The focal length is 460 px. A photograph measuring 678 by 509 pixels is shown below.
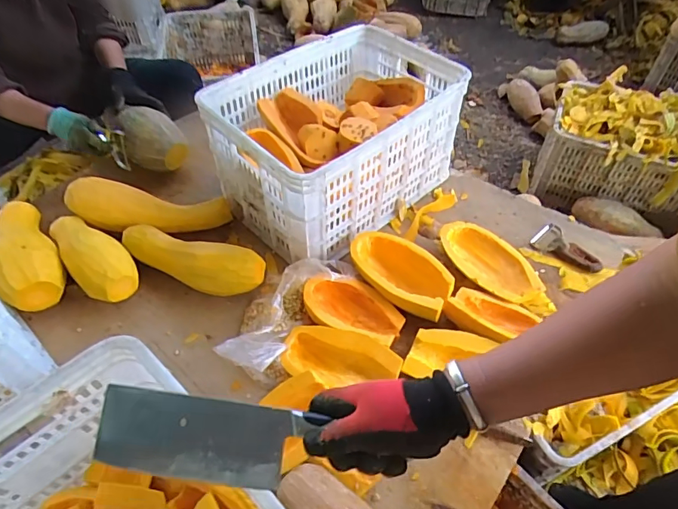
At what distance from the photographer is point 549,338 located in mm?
376

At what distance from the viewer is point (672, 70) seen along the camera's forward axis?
1887mm

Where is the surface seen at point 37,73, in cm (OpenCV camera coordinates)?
(-84.3, -50.8, 137.6)

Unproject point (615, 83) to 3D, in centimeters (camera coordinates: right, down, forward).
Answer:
(100.7, -62.4, 164.3)

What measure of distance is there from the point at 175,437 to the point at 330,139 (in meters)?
0.777

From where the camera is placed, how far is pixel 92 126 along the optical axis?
117.0 centimetres

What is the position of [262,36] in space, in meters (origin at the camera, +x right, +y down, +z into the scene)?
(-0.410, -1.184, 2.577)

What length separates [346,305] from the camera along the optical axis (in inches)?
39.76

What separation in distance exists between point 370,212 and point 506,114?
4.544ft

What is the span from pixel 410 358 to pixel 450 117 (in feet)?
1.978

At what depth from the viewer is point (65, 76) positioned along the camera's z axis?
1.429 m

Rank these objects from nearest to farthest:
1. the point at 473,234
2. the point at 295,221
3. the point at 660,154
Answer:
the point at 295,221, the point at 473,234, the point at 660,154

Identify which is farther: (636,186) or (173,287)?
(636,186)

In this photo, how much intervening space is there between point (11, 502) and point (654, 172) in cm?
177.7

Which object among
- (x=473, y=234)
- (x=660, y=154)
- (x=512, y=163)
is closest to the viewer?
(x=473, y=234)

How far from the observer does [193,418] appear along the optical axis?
449 mm

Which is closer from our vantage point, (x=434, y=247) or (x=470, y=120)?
(x=434, y=247)

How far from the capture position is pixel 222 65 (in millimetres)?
2340

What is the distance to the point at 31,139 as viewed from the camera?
4.843 feet

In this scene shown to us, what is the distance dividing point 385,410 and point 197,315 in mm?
731

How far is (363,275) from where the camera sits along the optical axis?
103.0 centimetres

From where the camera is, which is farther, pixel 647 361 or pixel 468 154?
pixel 468 154

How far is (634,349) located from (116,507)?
0.716 meters
